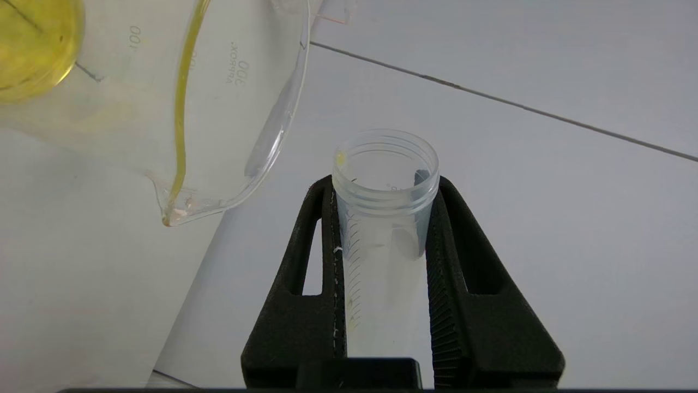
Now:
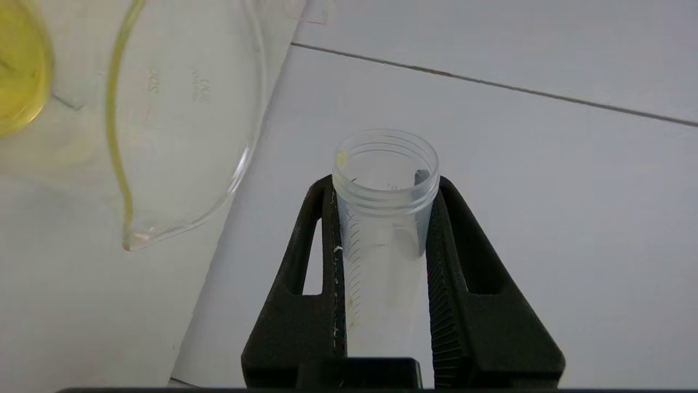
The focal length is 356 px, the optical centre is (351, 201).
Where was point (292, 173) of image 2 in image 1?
[293, 171]
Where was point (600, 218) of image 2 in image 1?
[591, 235]
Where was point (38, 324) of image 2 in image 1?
[35, 302]
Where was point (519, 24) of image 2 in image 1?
[523, 44]
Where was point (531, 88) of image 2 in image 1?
[532, 105]
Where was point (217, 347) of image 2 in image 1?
[205, 343]
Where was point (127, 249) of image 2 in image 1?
[129, 232]
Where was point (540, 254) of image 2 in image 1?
[533, 267]
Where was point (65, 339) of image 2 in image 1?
[59, 321]
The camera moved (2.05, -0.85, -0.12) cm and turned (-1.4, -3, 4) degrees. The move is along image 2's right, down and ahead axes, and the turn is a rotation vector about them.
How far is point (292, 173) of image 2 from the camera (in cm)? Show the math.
Match in image 1: (293, 171)
Lens distortion: small
Corrected for the turn = (293, 171) rotated by (1.4, 3, -4) degrees = (310, 166)
Disparity in x = 310 - 292 = 18 px
Pixels from centre = 310 - 351 = -41 px
Depth = (focal length * move right - pixels from centre * move ahead) / disparity = (356 * 2.05 - (-41) * (-0.12)) / 18 = (729.8 - 4.92) / 18 = 724.88 / 18 = 40.3 cm
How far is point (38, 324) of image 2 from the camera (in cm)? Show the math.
Match in image 1: (35, 302)
Lens distortion: small
Corrected for the turn = (35, 302) rotated by (1.4, 3, -4) degrees = (76, 309)
Disparity in x = 76 - 38 = 38 px
Pixels from centre = 76 - 351 = -275 px
Depth = (focal length * move right - pixels from centre * move ahead) / disparity = (356 * 2.05 - (-275) * (-0.12)) / 38 = (729.8 - 33) / 38 = 696.8 / 38 = 18.3 cm
